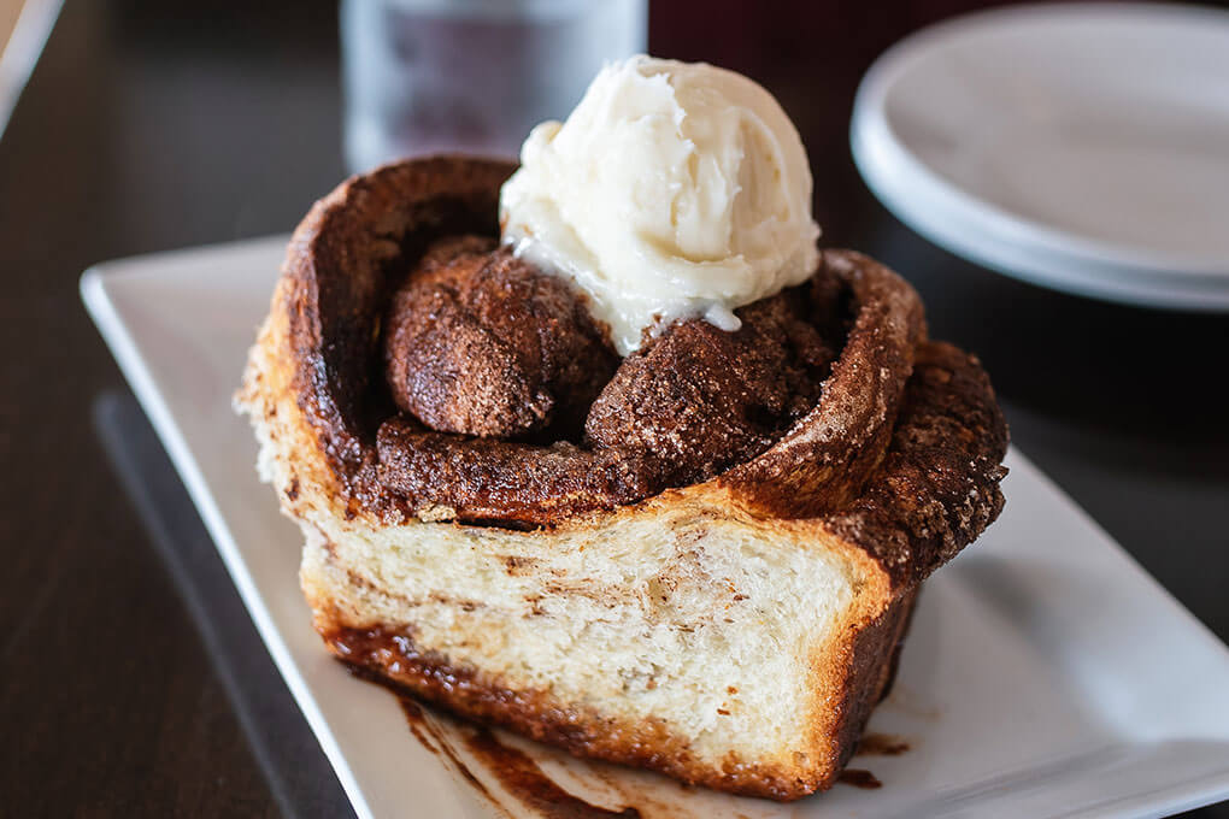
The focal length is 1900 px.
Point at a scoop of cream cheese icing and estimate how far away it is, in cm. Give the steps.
Position in the image: (665, 198)
Edge pixels: (500, 198), (810, 195)
Span in pixels = sqrt((810 - 500)^2 + (198 - 195)^2) = 310 px
Actual span ≈ 5.0 cm
Distance from the camera = focal length * actual span / span in pixels = 1900 * 5.0 / 310 = 30.6 cm
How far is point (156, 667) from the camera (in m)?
0.336
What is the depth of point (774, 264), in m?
0.310
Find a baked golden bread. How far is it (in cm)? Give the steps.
Position in the image: (611, 501)
Edge pixels: (248, 372), (912, 587)
Span in pixels = sqrt((912 - 248)^2 + (587 - 372)^2) = 698 px
Actual span ≈ 11.1 cm
Distance from the camera = focal length * actual span / span in pixels = 1900 * 11.1 / 698 = 30.2 cm
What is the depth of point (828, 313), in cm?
32.6
